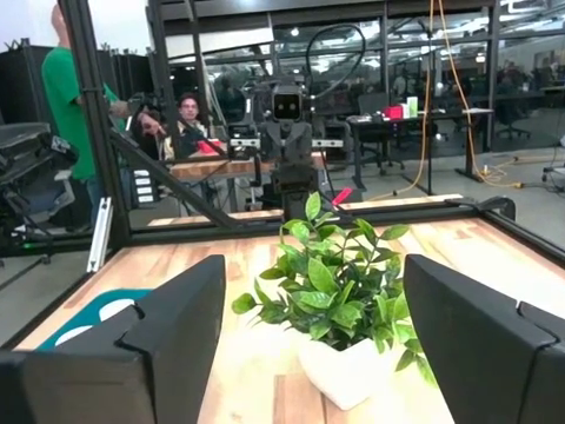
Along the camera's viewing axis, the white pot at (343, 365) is 32 centimeters out.
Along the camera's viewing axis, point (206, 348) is 9 centimeters out.
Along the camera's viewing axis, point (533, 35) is 389 centimeters out.
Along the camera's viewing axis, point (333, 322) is 30 centimeters out.
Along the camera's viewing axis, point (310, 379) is 37 centimeters out.
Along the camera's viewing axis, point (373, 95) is 401 centimeters out.
